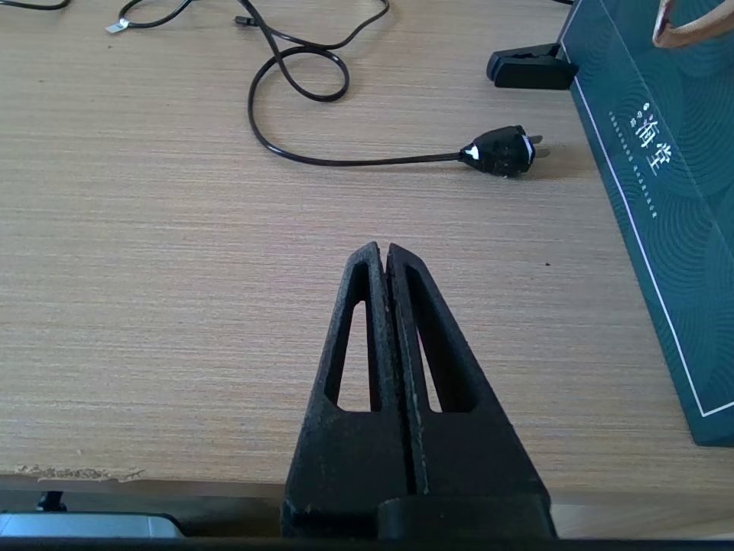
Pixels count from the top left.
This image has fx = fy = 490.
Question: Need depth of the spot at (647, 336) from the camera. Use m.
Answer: 0.274 meters.

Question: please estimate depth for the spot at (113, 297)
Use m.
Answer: 0.258 meters.

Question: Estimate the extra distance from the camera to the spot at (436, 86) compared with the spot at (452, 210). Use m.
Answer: 0.061 meters.

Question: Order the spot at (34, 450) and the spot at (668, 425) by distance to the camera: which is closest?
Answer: The spot at (34, 450).

